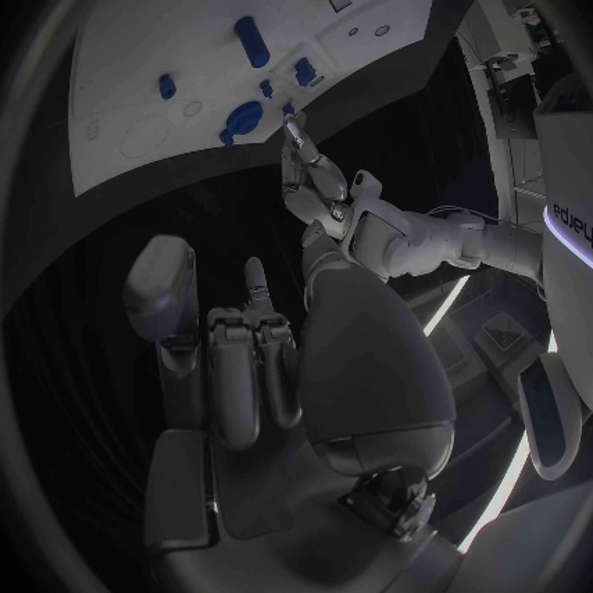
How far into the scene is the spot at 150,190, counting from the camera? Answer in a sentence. Looking through the camera, the spot at 150,190 is about 255 mm away.
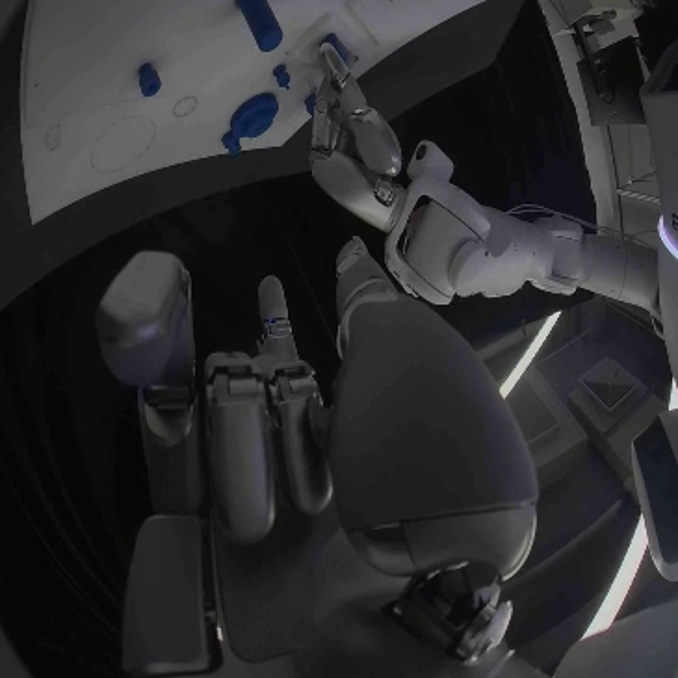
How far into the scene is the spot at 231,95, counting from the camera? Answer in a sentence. Looking through the camera, the spot at 231,95 is about 190 mm away.
